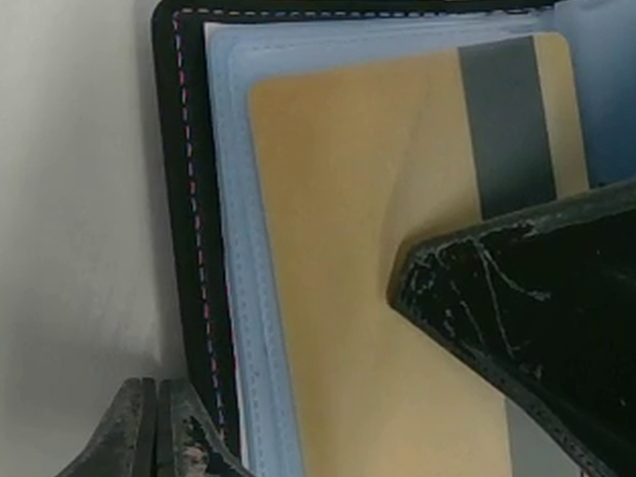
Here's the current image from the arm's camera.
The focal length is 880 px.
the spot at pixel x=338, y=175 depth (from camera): 0.149 meters.
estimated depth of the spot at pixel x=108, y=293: 0.146 meters.
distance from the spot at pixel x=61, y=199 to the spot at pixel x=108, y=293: 0.018 meters.
